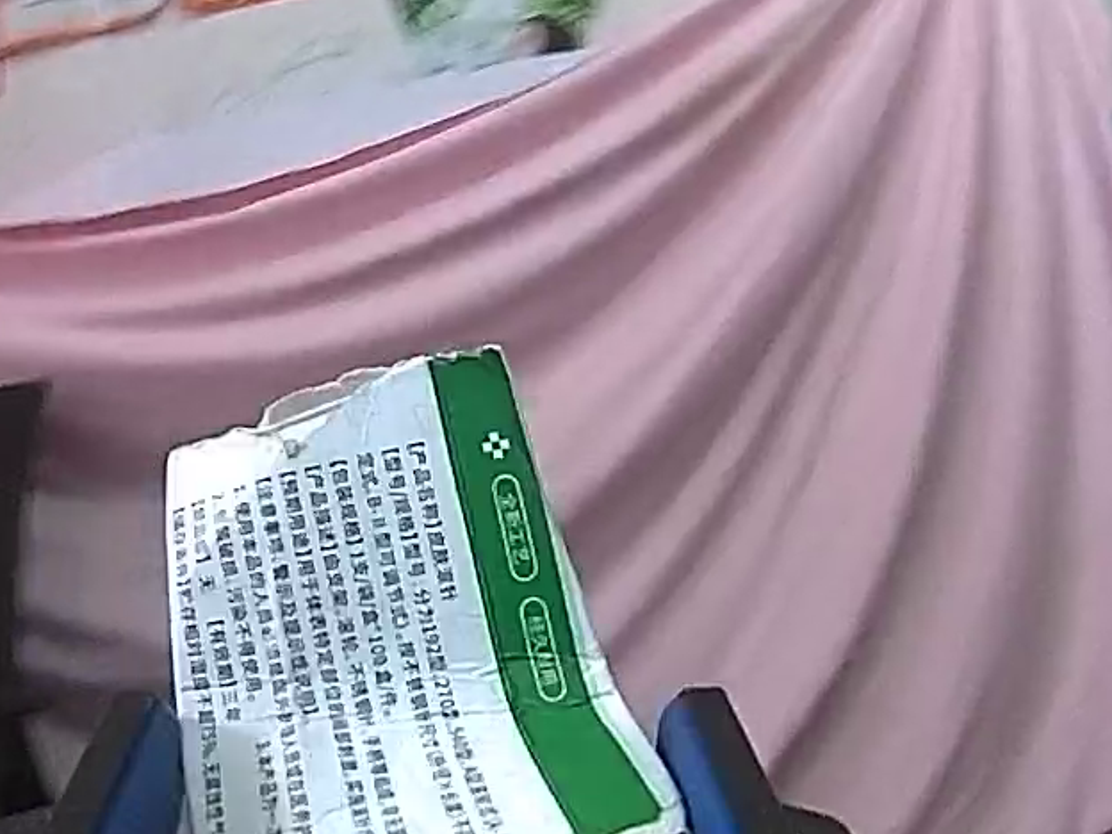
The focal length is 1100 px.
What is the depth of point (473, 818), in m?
0.107
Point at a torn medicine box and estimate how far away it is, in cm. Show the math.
Pixel: (419, 669)
Opposite edges: (172, 674), (597, 643)
Apparent span = sqrt((597 - 172)^2 + (674 - 643)^2) = 426 px
Actual span: about 5.0 cm
Depth = focal length * actual span / apparent span = 1100 * 5.0 / 426 = 12.9 cm
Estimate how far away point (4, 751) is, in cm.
84.3
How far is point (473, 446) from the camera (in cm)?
13.1
